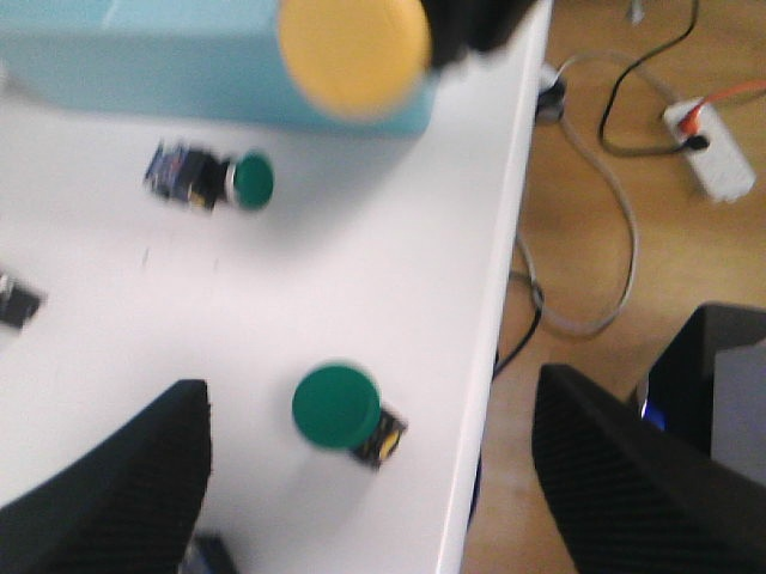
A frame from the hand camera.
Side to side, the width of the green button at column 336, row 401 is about 3.7 centimeters.
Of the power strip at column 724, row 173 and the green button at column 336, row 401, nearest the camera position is the green button.
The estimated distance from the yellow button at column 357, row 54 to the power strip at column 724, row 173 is 115.1 centimeters.
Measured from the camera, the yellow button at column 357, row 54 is 13.4 centimeters away.
